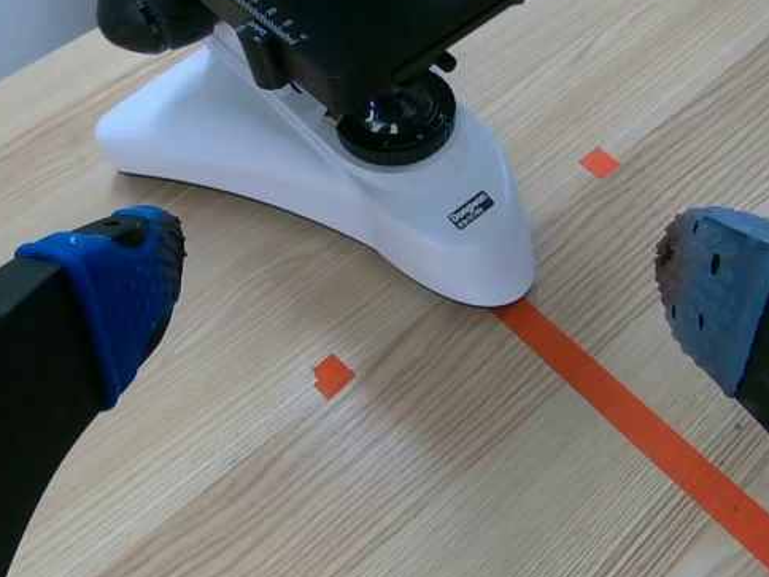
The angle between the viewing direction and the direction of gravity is 29°.
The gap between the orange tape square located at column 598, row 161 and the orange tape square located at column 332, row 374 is 19.5 centimetres.
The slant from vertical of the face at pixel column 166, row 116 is 66°.
